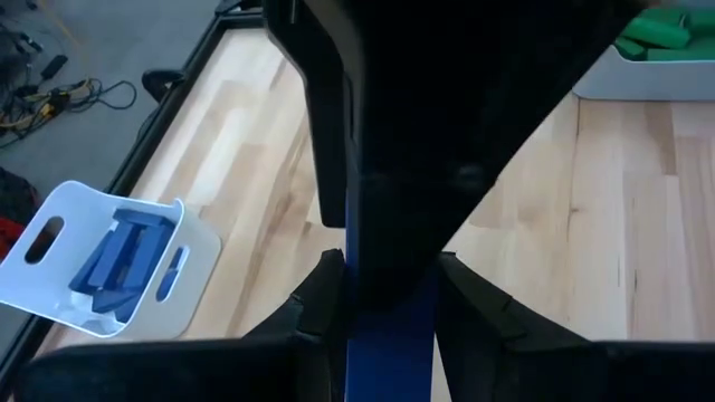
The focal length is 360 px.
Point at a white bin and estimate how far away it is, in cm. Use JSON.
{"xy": [36, 292], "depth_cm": 38.7}
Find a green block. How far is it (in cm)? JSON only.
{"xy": [664, 35], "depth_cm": 37.0}
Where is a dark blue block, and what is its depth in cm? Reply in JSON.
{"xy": [107, 299], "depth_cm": 39.7}
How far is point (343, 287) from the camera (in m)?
0.084
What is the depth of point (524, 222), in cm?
34.7
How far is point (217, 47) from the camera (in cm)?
60.2
